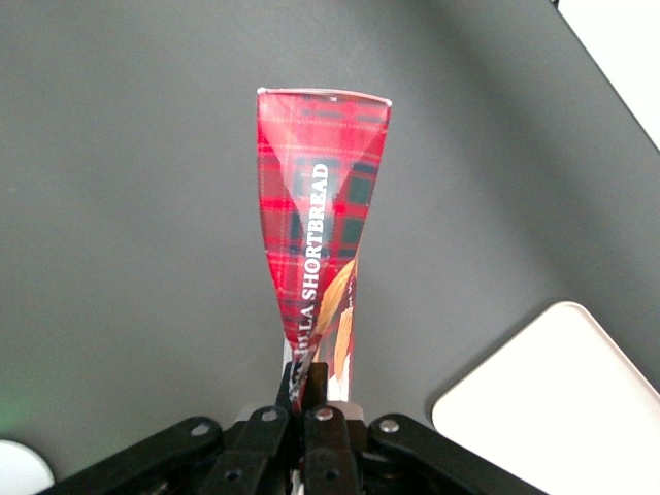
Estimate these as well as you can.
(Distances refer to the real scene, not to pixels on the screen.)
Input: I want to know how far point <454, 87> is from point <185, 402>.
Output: approx 568 mm
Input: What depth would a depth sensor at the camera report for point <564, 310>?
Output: Its depth is about 546 mm.
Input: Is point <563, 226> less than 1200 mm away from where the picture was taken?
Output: Yes
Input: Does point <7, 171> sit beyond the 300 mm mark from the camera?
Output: Yes
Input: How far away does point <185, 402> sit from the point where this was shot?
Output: About 577 mm.
